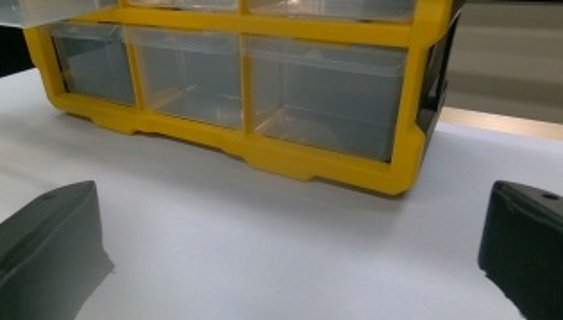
Prompt: How much further from the lens than pixel (72, 263) is pixel (551, 9) in mm? Leave out the unit.
Response: 872

Prompt: From the camera, how far is pixel (469, 74) in mm? Leave out the unit.
Response: 1089

Prompt: I need to know which of pixel (233, 115) and pixel (258, 290) is farther from the camera.
Response: pixel (233, 115)

